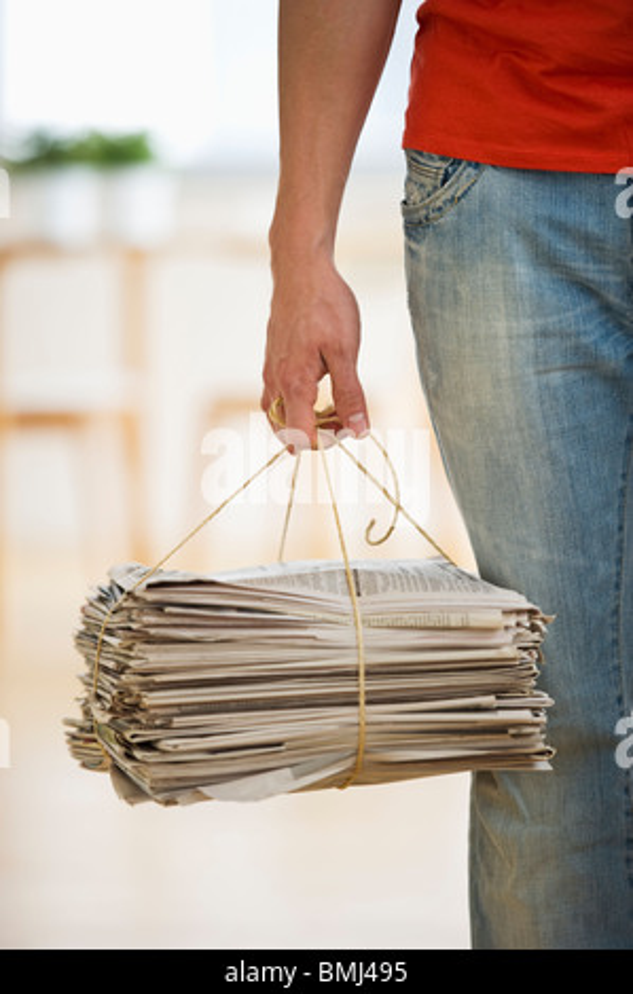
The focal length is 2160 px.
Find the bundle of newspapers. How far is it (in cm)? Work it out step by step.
Pixel: (299, 677)
Opposite edges: (83, 686), (536, 669)
Apparent span = sqrt((536 - 83)**2 + (686 - 669)**2) = 453 px
Physical span ~ 37.0 cm
Depth = focal length * physical span / apparent span = 2160 * 37.0 / 453 = 176.4 cm
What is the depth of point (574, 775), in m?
1.909
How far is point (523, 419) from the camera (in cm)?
187.8
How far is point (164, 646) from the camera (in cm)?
173.9
